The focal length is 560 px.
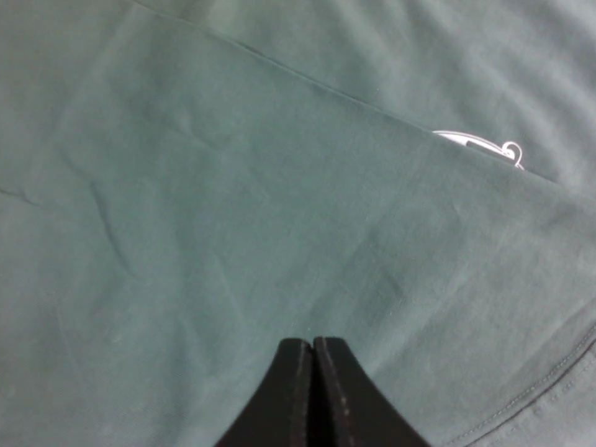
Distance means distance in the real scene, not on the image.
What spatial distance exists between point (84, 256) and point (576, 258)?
202 mm

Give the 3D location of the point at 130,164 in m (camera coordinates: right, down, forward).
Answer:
(-0.073, -0.026, 0.245)

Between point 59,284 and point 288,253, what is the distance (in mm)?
94

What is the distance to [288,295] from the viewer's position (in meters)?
0.228

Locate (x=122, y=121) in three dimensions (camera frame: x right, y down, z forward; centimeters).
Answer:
(-7.8, -4.5, 25.0)

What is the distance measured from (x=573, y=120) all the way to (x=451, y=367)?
12.0cm

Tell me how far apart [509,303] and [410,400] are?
0.055 metres

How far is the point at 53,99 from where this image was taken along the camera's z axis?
0.258 m

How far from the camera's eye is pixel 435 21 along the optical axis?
0.257 meters

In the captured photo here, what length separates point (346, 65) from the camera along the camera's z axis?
253 millimetres

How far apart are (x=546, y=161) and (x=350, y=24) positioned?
0.105 meters

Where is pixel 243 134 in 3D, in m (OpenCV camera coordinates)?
(-0.024, -0.039, 0.245)

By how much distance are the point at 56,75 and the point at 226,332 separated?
14.5cm

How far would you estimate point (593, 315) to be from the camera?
22.6 centimetres

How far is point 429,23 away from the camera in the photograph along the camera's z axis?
0.843 feet

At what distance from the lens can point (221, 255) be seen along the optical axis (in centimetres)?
23.2

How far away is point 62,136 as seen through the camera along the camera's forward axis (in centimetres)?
25.1

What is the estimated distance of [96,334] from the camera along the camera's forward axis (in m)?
0.222
